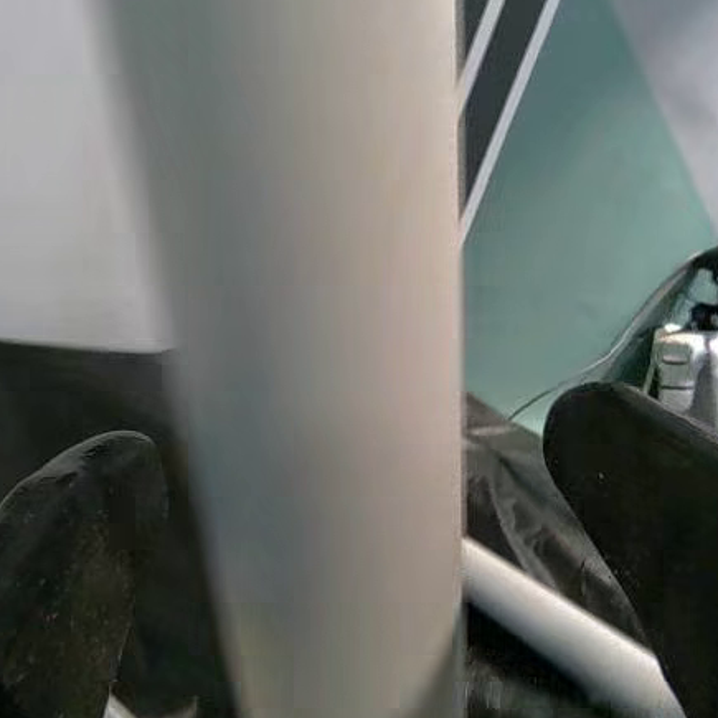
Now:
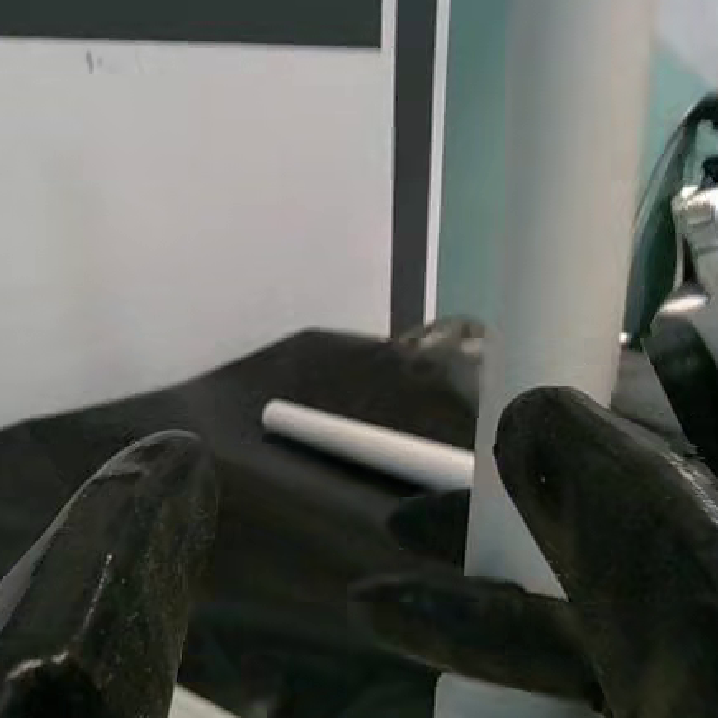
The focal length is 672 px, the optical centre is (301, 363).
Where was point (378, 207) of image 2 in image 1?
hidden
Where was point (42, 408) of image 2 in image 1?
[9, 332]
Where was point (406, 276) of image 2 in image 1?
hidden
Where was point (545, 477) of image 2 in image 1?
on the gripper
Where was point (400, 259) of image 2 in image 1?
hidden
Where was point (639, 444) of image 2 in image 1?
on the gripper
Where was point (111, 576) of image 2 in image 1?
on the gripper
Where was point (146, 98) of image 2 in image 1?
hidden
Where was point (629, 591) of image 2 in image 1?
on the gripper
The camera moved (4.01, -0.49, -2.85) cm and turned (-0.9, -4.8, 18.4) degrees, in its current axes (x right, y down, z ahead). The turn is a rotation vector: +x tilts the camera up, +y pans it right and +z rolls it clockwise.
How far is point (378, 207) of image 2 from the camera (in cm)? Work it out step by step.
In image 1: hidden, so can't triangulate
Depth: about 86.7 cm
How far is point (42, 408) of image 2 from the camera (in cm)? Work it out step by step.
In image 1: (9, 332)
Lens distortion: small
With the camera's turn undone = (9, 332) rotated by (0.9, 4.8, -18.4) degrees = (76, 405)
Disparity in x = 76 - 42 = 34 px
Pixels from centre = 76 - 301 = -225 px
Depth = (focal length * move right - pixels from centre * move ahead) / disparity = (672 * 4.01 - (-225) * (-2.85)) / 34 = (2694.72 - 641.25) / 34 = 2053.47 / 34 = 60.4 cm
